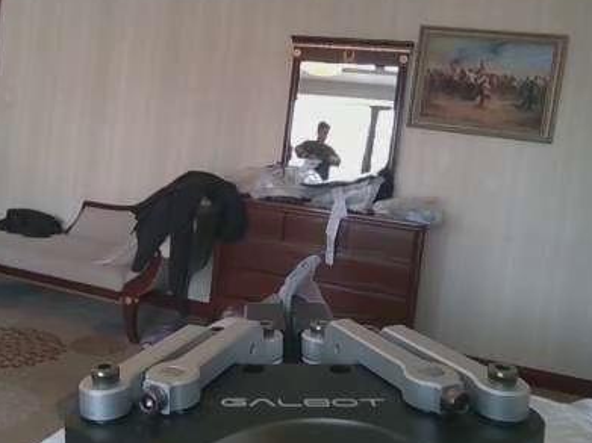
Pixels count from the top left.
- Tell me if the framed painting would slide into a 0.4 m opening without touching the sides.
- no
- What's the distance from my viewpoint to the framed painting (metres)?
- Looking through the camera, the framed painting is about 3.47 m away.
